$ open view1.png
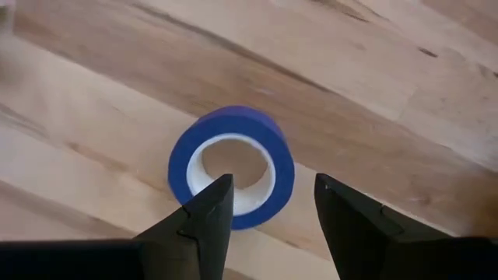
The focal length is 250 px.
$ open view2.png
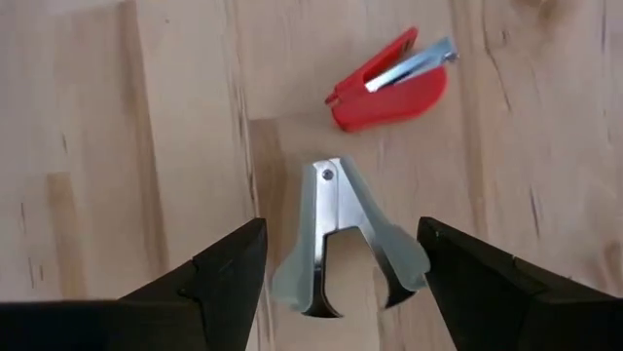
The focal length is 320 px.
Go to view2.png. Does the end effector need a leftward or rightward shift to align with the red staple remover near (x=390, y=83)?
Right.
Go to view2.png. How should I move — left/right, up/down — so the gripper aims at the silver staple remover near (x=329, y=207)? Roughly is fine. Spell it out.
Left six millimetres / up eleven millimetres.
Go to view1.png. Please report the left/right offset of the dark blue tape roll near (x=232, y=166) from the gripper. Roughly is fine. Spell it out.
Left twenty-two millimetres.
